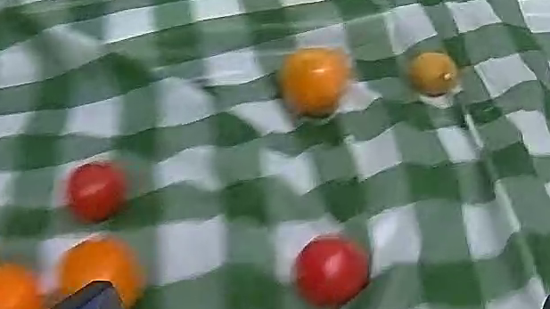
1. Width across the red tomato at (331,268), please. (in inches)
Maybe 1.2 in.
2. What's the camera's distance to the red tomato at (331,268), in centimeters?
Estimated at 27.8 cm.
